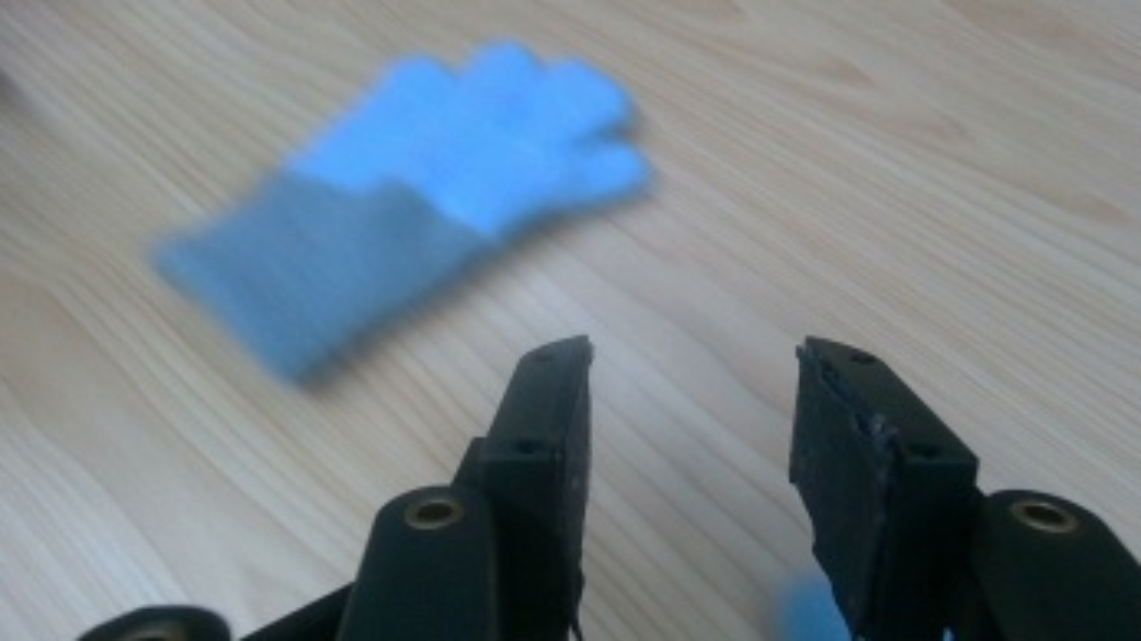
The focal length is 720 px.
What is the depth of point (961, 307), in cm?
19.1
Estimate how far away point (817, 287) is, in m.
0.19
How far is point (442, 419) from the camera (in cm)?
17.7
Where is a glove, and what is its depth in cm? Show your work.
Position in the image: (488, 149)
Edges: (205, 306), (605, 78)
Size in the image = sqrt((605 - 205)^2 + (306 - 78)^2) = 460 px
True size ≈ 13.0 cm
Distance = focal length * true size / size in the image = 720 * 13.0 / 460 = 20.3 cm
